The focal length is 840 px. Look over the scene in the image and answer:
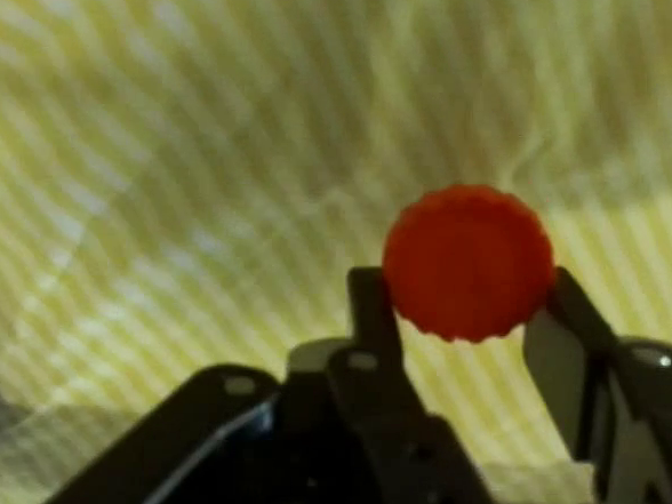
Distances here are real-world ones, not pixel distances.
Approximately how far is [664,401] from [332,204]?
95mm

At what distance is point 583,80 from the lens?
0.581ft

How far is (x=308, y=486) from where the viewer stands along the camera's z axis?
0.12 m

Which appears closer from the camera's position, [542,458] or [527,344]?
[527,344]

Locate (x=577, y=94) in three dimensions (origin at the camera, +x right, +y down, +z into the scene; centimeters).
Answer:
(5.1, -3.4, 17.9)

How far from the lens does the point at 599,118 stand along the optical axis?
184 millimetres

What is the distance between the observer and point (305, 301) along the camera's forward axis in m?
0.21

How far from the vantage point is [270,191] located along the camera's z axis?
18.7 centimetres

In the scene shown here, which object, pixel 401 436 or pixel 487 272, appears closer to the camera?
pixel 401 436

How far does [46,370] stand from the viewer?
0.22 m

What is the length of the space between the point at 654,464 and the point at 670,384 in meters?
0.02

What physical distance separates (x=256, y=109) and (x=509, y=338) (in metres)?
0.10

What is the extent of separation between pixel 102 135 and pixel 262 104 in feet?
0.11

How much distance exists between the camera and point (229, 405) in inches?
4.48

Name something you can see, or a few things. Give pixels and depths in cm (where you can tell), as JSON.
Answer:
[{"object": "orange ring", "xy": [470, 258]}, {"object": "yellow-striped sheet", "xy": [218, 63], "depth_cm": 16.5}]

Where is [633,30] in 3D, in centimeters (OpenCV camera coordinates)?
(6.0, -4.5, 17.0)

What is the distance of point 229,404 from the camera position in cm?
11.4
